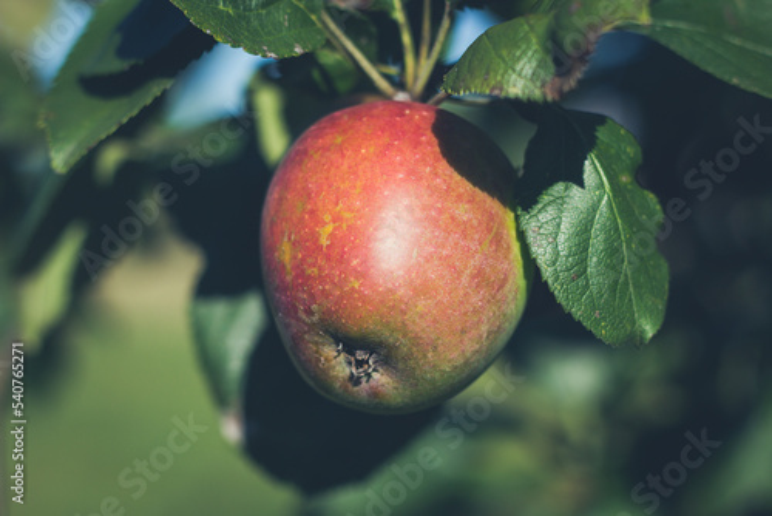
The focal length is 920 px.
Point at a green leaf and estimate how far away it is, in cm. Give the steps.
Location: (593, 224)
Opposite edges: (559, 110), (630, 342)
Size in pixels = sqrt((630 - 559)^2 + (342 - 110)^2) = 243 px
True size: about 6.0 cm
Depth = focal length * true size / size in pixels = 920 * 6.0 / 243 = 22.7 cm
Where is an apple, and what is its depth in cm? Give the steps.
Location: (394, 255)
Opposite edges: (391, 101), (394, 410)
Size in pixels = sqrt((394 - 391)^2 + (410 - 101)^2) = 309 px
True size: about 7.7 cm
Depth = focal length * true size / size in pixels = 920 * 7.7 / 309 = 22.9 cm
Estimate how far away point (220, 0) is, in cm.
22.1
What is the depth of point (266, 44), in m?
0.23
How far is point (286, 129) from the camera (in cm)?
32.4
